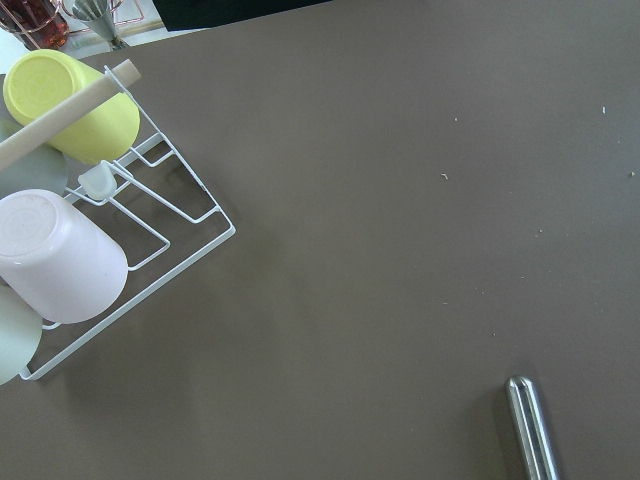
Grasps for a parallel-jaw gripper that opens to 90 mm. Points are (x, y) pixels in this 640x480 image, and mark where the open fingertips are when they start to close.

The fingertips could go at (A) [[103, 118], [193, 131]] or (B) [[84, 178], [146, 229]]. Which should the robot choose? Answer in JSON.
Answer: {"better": "B", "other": "misses"}

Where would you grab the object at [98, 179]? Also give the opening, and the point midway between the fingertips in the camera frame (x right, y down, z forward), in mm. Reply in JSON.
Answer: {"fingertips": [[84, 217], [143, 161]], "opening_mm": 55, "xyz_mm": [-144, -38, 325]}

